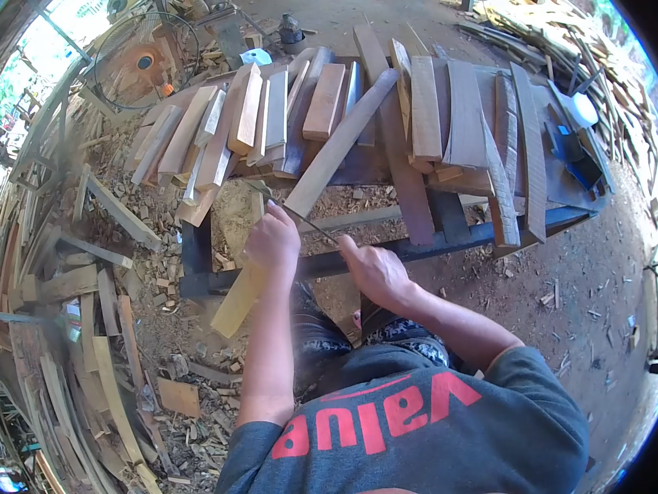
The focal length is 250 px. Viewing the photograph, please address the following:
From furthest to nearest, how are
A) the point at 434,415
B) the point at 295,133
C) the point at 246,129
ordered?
the point at 295,133, the point at 246,129, the point at 434,415

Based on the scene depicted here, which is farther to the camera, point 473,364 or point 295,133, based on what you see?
point 295,133

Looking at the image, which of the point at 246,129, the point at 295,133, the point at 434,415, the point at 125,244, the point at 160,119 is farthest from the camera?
the point at 125,244

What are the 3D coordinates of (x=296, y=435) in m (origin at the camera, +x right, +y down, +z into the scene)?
(-0.030, 0.202, 0.215)

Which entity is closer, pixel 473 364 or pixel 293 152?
pixel 473 364

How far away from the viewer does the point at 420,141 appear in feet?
1.209

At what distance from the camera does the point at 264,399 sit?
0.293m

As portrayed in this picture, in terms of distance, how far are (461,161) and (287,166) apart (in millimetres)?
305

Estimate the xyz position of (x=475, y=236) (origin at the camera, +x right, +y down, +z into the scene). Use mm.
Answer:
(288, -20, 434)

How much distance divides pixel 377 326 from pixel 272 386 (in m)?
0.319

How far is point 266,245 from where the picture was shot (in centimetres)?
39.5

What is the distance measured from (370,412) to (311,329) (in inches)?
13.84

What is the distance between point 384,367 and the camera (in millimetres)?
384

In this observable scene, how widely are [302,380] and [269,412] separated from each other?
258mm

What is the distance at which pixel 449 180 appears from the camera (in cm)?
38.8

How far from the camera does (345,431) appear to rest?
0.214 m

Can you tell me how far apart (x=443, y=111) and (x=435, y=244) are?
24.8 cm

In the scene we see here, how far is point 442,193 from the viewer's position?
45.1 centimetres

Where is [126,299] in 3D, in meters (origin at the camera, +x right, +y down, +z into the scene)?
(-1.222, 0.322, 1.153)

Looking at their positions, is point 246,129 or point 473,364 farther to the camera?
point 246,129

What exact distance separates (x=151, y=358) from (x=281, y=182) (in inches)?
53.67

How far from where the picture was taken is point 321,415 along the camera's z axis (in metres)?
0.238

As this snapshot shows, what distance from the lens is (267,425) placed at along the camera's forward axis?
0.246m
